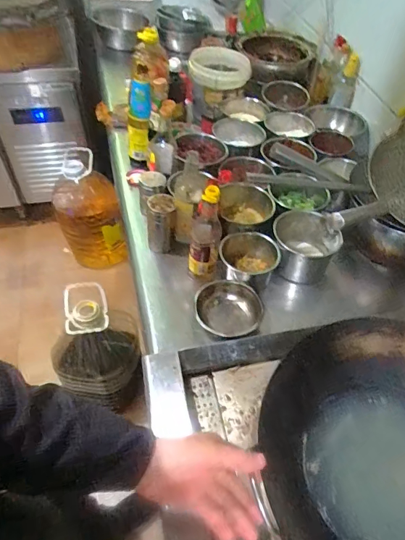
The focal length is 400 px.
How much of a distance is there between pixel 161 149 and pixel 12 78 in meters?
0.63

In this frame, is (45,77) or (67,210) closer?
(45,77)

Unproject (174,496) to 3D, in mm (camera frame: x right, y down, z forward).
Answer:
(-29, 247, 440)

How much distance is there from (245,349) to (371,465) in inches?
11.18

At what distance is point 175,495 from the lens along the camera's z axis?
44.0 centimetres

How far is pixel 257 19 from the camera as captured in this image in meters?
1.37

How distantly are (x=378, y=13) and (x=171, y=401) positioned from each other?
56.69 inches

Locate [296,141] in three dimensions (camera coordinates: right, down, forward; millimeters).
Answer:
(258, -350, 1091)

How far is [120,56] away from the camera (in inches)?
52.70

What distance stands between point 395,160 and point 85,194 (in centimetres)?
113.4

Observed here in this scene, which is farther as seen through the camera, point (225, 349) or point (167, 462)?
point (225, 349)

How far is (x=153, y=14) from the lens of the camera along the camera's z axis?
53.59 inches

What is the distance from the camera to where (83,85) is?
1.33m

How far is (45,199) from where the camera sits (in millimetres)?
1690

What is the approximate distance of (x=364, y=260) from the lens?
946 mm

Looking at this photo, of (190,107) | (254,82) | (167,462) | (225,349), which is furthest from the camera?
(190,107)

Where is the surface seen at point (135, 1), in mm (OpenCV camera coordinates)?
(-209, -857, 1328)

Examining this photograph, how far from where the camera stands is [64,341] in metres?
1.16

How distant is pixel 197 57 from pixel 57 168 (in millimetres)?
681

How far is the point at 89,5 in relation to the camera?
1.30m

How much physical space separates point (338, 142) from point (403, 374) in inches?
29.16

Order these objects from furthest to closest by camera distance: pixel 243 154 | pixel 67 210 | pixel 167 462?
1. pixel 67 210
2. pixel 243 154
3. pixel 167 462

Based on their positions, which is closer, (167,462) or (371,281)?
(167,462)
